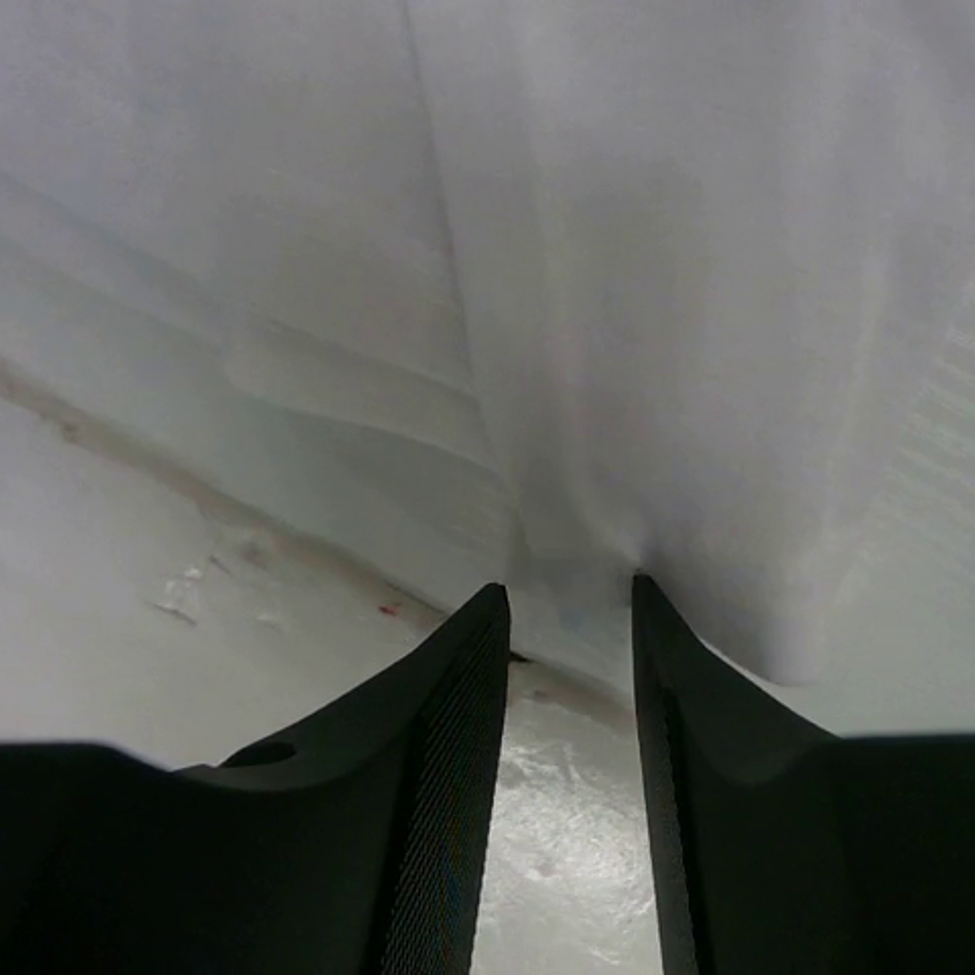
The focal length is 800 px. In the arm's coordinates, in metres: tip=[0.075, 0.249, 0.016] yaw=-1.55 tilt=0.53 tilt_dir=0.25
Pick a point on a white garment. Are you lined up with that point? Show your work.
White garment: at (720, 208)
Where the gripper would land: (571, 587)
Offset right in the image ≈ 0.025 m
Offset up in the image ≈ 0.068 m
Image right, in the arm's axes = (cos(yaw), sin(yaw)) = (cos(-1.55), sin(-1.55)) = (0.021, -1.000)
Image up, in the arm's axes = (-sin(yaw), cos(yaw)) = (1.000, 0.021)
Move = offset right × image right + offset up × image up = 0.025 × (0.021, -1.000) + 0.068 × (1.000, 0.021) = (0.069, -0.024) m
Goal = tip + move = (0.075, 0.249) + (0.069, -0.024) = (0.144, 0.225) m
Distance to move = √(0.069² + (-0.024)²) = 0.073 m
Lined up (within 0.02 m)? 0.073 ≥ 0.02, so no
